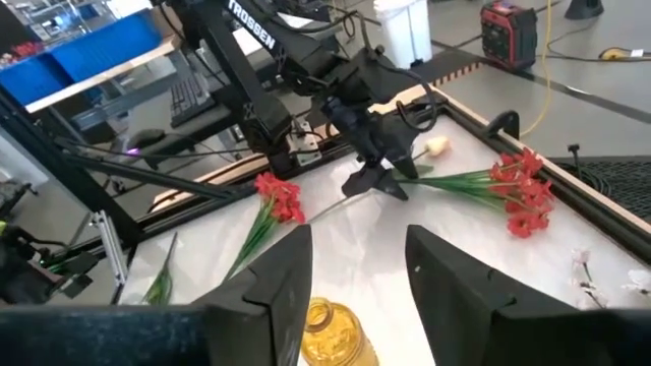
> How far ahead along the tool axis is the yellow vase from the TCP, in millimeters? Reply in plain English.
Still 137 millimeters.
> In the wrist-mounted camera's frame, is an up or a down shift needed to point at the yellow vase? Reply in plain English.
Go down to aim at the yellow vase.
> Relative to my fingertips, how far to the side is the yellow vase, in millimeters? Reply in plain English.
5 millimeters left, approximately.
